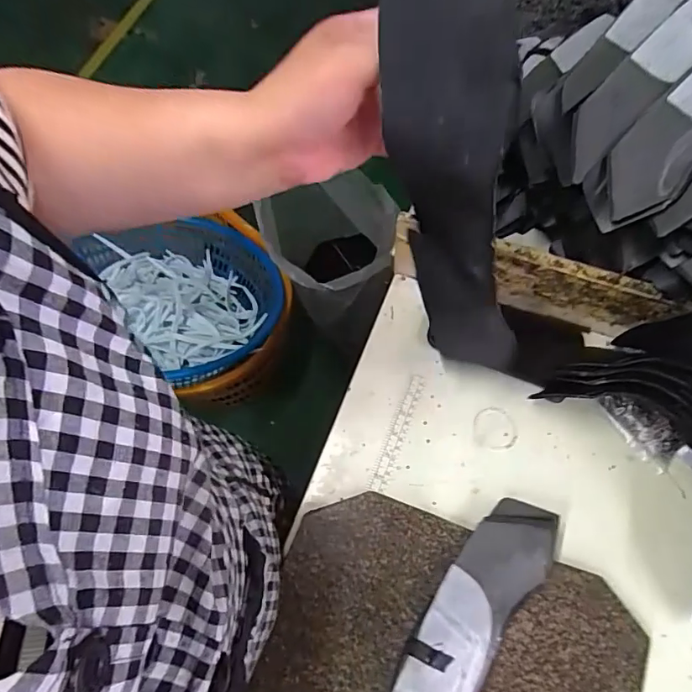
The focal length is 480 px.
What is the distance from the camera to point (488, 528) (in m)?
0.44

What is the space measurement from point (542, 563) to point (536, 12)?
0.85 m

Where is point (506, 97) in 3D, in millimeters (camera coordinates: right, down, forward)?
(87, -128, 264)

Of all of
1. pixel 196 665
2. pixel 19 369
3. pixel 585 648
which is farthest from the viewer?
pixel 585 648

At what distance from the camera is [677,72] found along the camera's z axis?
0.41 metres

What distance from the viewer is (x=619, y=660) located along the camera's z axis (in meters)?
0.38

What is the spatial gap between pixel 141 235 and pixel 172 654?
4.153 feet

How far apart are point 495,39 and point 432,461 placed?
0.37 m

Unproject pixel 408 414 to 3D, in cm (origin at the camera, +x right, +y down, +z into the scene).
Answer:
(7.2, 7.9, 52.5)

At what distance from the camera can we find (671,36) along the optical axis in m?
0.41

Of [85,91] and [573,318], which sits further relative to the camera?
[573,318]

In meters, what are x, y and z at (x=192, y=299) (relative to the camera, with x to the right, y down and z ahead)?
(-0.349, -0.097, 1.188)

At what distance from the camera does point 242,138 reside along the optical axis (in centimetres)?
30.2

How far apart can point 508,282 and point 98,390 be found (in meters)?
0.45

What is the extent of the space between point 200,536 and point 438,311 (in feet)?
0.91

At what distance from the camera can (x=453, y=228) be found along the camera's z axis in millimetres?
348

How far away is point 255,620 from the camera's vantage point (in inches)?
14.03

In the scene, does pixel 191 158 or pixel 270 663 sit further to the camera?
pixel 270 663

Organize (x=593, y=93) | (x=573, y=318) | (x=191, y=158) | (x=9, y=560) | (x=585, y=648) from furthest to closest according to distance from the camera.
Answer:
1. (x=573, y=318)
2. (x=593, y=93)
3. (x=585, y=648)
4. (x=191, y=158)
5. (x=9, y=560)

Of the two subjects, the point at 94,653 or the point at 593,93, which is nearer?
the point at 94,653

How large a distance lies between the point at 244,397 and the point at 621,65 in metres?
1.04

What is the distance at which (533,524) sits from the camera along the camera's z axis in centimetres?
42.6

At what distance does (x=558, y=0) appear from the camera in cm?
83.4
